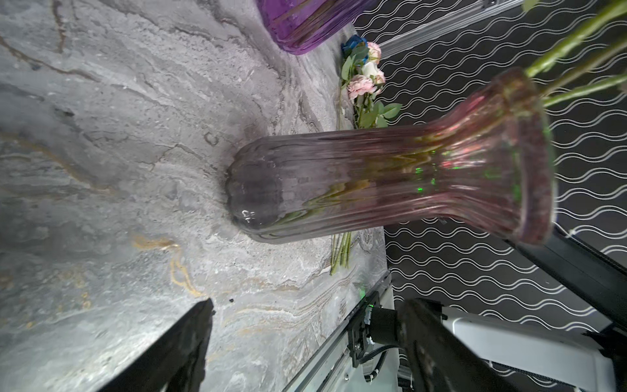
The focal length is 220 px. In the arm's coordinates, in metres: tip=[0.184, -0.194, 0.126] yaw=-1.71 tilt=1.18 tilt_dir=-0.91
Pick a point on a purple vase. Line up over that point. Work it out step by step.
Purple vase: pixel (301, 22)
Going straight down, the gripper lands at: (165, 286)
Offset right in the picture: about 0.096 m
Offset up in the picture: about 0.284 m
Picture right, in the arm's axes = (cos(yaw), sin(yaw)) = (cos(-1.71), sin(-1.71)) = (-0.139, -0.990)
Picture up, in the arm's axes = (-sin(yaw), cos(yaw)) = (0.990, -0.139)
Move = offset right * picture right + offset up * picture up = 0.096 * (-0.139, -0.990) + 0.284 * (0.990, -0.139) = (0.268, -0.135) m
Target = tip + move = (0.184, -0.194) + (0.268, -0.135) = (0.452, -0.329) m
Distance to move = sqrt(0.268^2 + (-0.135)^2) = 0.300 m
Lined up to begin with (within 0.02 m)? 0.300 >= 0.02, so no
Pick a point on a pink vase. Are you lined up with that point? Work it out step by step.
Pink vase: pixel (467, 166)
Going straight down, the gripper lands at: (165, 286)
Offset right in the picture: about 0.047 m
Offset up in the picture: about 0.063 m
Picture right, in the arm's axes = (cos(yaw), sin(yaw)) = (cos(-1.71), sin(-1.71)) = (-0.139, -0.990)
Picture up, in the arm's axes = (-sin(yaw), cos(yaw)) = (0.990, -0.139)
Move = offset right * picture right + offset up * picture up = 0.047 * (-0.139, -0.990) + 0.063 * (0.990, -0.139) = (0.056, -0.055) m
Target = tip + move = (0.184, -0.194) + (0.056, -0.055) = (0.240, -0.249) m
Distance to move = sqrt(0.056^2 + (-0.055)^2) = 0.078 m
Lined up (within 0.02 m)? 0.078 >= 0.02, so no
